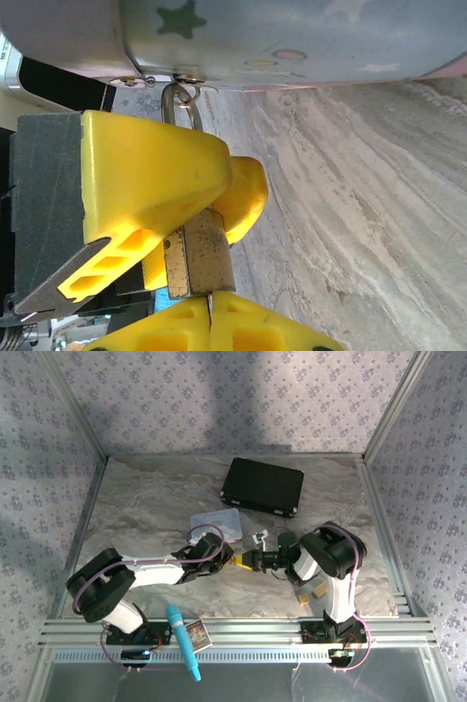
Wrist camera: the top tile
<question>Fingertips to the key @ (210, 302), what's the distance? (in metres)</question>
<answer>roughly 0.01 meters</answer>
